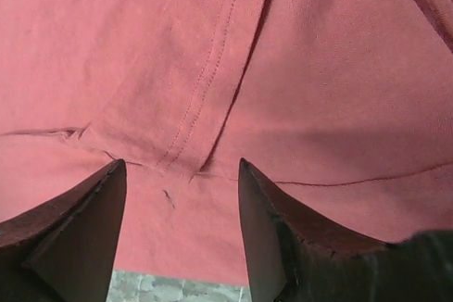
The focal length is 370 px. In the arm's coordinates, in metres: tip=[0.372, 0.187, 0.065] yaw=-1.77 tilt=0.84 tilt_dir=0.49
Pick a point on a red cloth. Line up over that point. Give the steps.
Red cloth: at (300, 39)
Going straight down, the gripper lands at: (241, 139)
Gap right in the picture ≈ 0.027 m
Gap up in the picture ≈ 0.051 m
Picture right, in the arm's axes = (cos(yaw), sin(yaw)) = (cos(-1.77), sin(-1.77)) = (-0.198, -0.980)
Picture up, in the arm's axes = (-sin(yaw), cos(yaw)) = (0.980, -0.198)
Move = gap right · picture right + gap up · picture up = 0.027 · (-0.198, -0.980) + 0.051 · (0.980, -0.198) = (0.045, -0.037) m
Target = tip + move = (0.372, 0.187) + (0.045, -0.037) = (0.417, 0.150) m
Length of the move = √(0.045² + (-0.037)²) = 0.058 m
Lined up already (within 0.02 m)? 0.058 ≥ 0.02, so no
